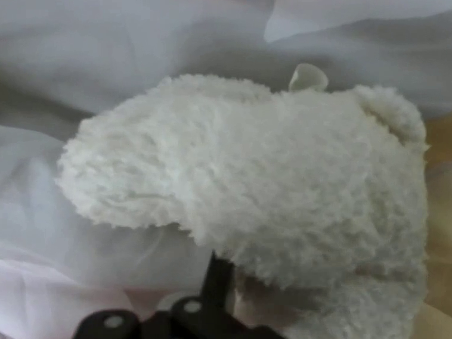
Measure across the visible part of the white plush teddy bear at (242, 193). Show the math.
Actual size ≈ 11.3 cm
Edges: (67, 144), (424, 244)
Apparent size = sqrt((424 - 67)^2 + (244 - 144)^2) = 371 px
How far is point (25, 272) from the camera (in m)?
0.183
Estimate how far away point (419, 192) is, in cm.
13.6
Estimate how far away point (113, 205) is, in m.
0.131
